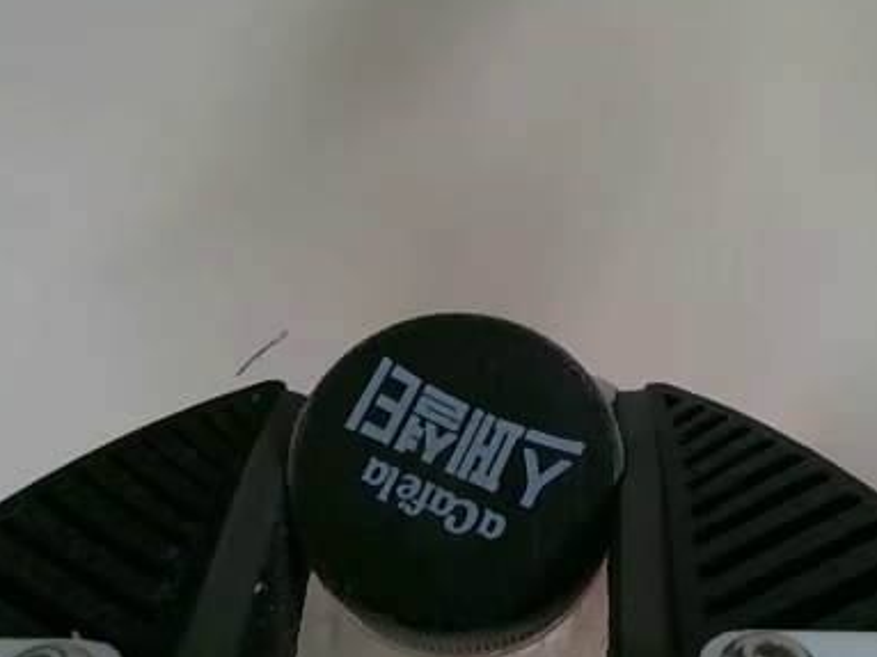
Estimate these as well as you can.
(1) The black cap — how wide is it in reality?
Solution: 38 mm.
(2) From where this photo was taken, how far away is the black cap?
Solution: 105 mm.
